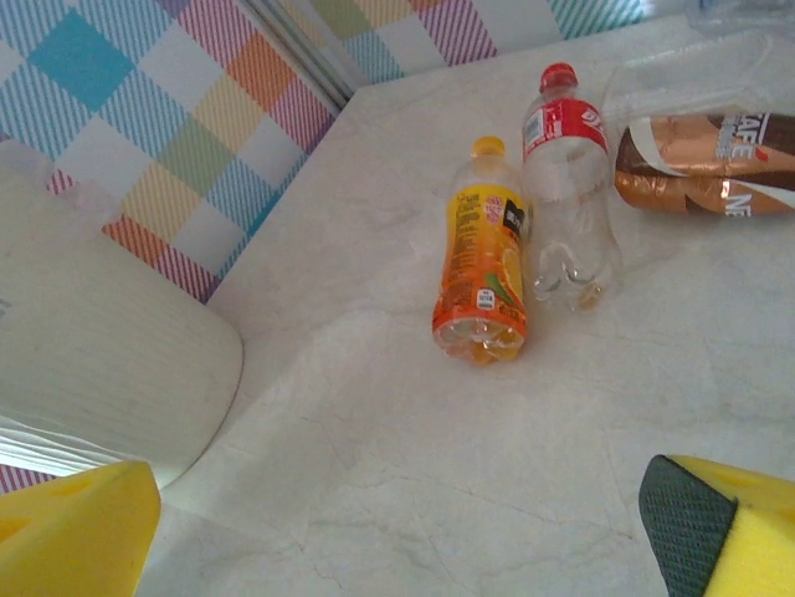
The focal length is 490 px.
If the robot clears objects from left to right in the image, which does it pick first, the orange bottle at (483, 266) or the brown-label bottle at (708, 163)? The orange bottle.
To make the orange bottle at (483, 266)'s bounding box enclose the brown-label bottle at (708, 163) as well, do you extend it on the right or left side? Right.
